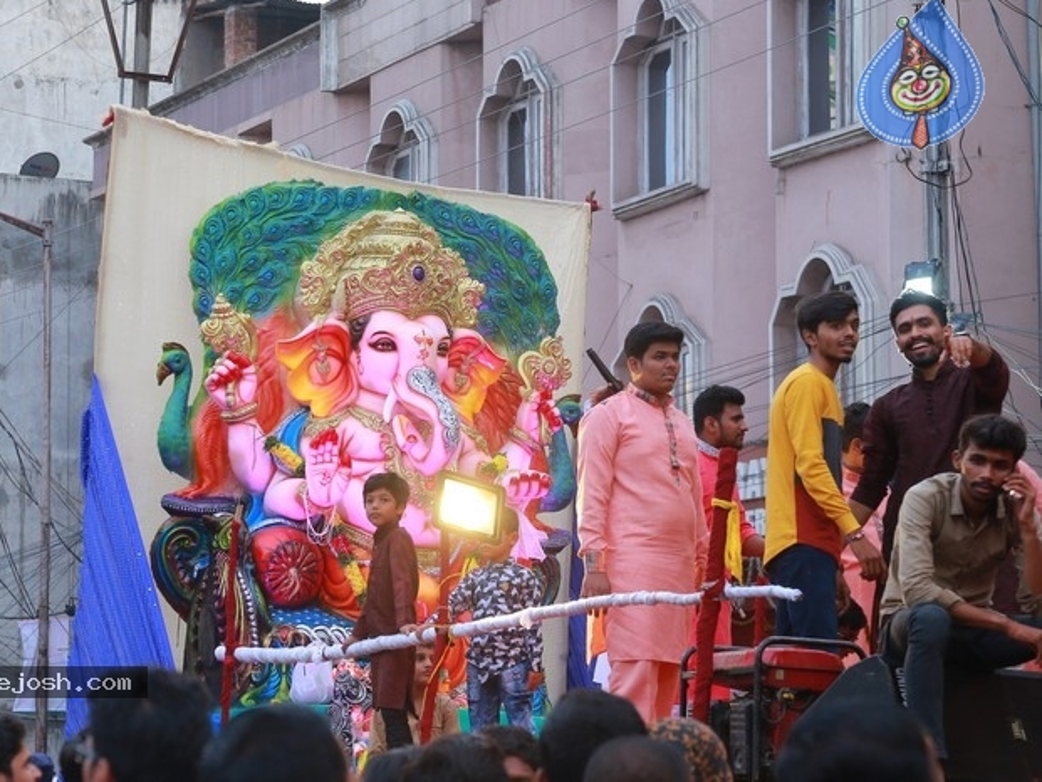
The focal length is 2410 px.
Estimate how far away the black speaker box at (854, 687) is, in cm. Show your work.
Endpoints: (808, 709), (901, 703)
Physical span ~ 31.1 cm
Apparent span = sqrt((901 - 808)**2 + (709 - 703)**2) = 93 px
Depth = focal length * physical span / apparent span = 2410 * 31.1 / 93 = 805.9 cm
